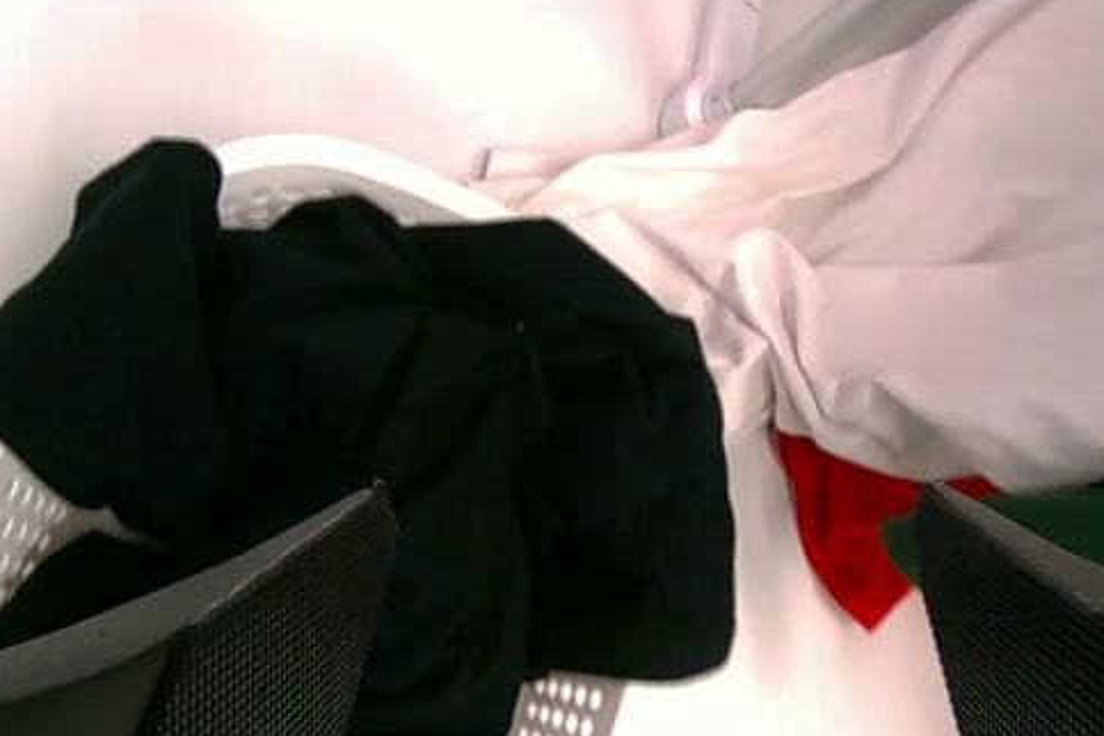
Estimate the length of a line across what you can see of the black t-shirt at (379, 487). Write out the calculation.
Physical size ≈ 26.8 cm
Opposite edges: (42, 271), (681, 681)
Apparent size = sqrt((681 - 42)^2 + (681 - 271)^2) = 759 px
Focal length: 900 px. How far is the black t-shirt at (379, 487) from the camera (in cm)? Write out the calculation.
Distance = focal length * physical size / apparent size = 900 * 26.8 / 759 = 31.8 cm
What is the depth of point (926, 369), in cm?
41.6
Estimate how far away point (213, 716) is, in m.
0.091
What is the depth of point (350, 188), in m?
0.353
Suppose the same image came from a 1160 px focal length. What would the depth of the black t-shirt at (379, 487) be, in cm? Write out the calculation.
Distance = focal length * physical size / apparent size = 1160 * 26.8 / 759 = 41.0 cm
